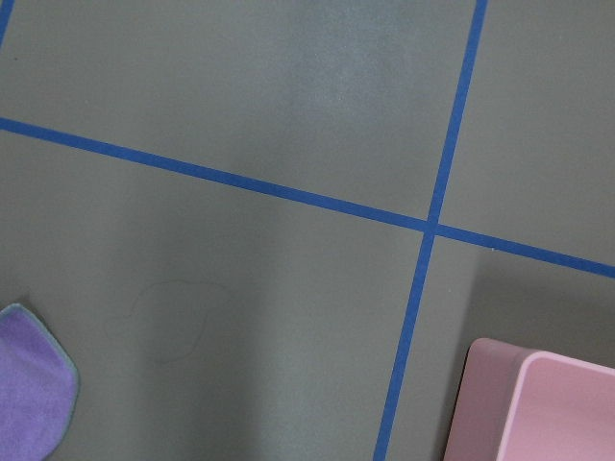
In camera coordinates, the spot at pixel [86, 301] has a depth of 37cm.
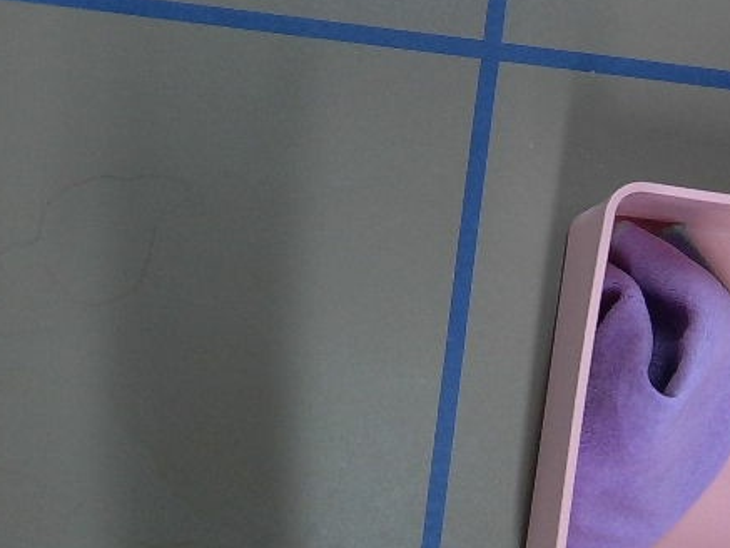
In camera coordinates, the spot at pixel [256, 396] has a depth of 42cm.
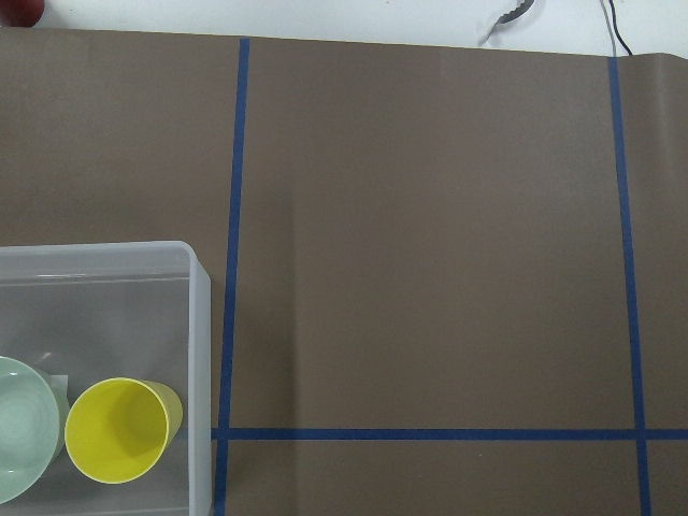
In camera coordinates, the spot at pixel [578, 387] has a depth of 49cm.
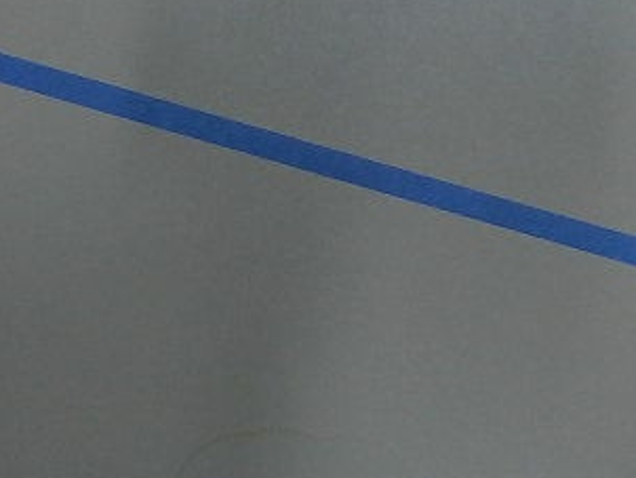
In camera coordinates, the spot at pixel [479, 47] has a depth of 34cm.
